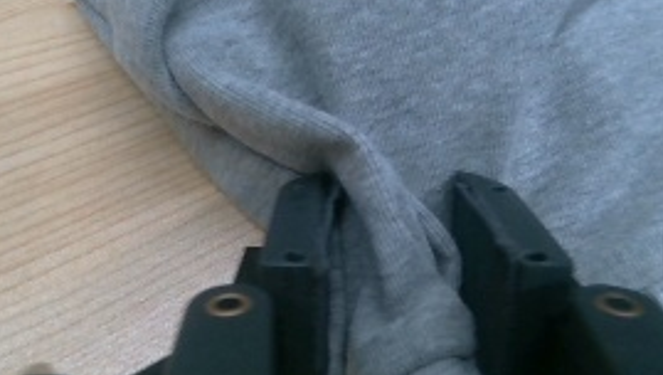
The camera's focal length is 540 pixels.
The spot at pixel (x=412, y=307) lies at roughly 84 mm from the camera.
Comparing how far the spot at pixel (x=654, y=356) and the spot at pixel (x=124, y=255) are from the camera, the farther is the spot at pixel (x=124, y=255).
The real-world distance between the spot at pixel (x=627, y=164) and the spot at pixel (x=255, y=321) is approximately 75 mm.
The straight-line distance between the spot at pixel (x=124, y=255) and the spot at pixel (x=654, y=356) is 92 mm.
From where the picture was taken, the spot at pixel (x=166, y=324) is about 102 mm away.
